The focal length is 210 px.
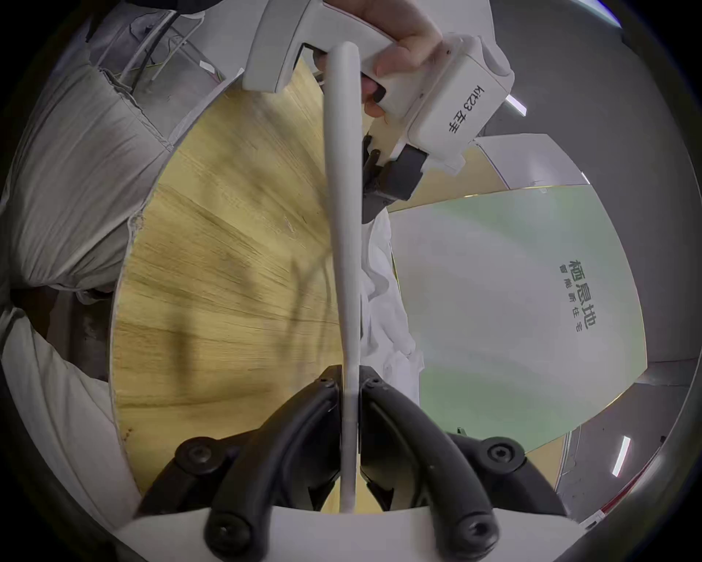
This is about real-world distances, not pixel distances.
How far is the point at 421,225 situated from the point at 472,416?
0.792 m

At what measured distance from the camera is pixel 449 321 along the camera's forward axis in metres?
0.696

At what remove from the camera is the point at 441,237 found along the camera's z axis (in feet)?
2.629

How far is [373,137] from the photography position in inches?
6.88

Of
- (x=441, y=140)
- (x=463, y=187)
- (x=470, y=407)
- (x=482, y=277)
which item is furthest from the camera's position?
(x=463, y=187)

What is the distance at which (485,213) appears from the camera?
767mm

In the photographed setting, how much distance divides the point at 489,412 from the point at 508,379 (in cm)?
13.8

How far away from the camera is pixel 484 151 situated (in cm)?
86.9

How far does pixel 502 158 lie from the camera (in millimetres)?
828

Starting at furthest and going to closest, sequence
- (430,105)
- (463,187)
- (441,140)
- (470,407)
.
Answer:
(463,187) > (470,407) > (441,140) > (430,105)

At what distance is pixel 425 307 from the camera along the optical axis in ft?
2.429

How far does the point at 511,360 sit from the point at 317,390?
2.649ft

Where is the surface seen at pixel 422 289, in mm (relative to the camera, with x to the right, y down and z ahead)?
(274, 33, 764)

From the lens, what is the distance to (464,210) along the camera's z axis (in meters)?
0.803

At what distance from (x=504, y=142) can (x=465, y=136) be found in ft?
4.468

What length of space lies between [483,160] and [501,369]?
1022 mm

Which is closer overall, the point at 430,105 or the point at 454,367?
the point at 430,105

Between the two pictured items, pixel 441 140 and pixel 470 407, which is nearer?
pixel 441 140

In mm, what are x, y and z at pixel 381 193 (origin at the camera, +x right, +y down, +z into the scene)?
(27, -80, 177)

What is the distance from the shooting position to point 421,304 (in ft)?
2.460

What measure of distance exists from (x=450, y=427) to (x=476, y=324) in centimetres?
39.0

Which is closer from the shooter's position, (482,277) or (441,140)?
(441,140)

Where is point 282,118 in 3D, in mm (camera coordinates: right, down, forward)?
(-71, -167, 163)
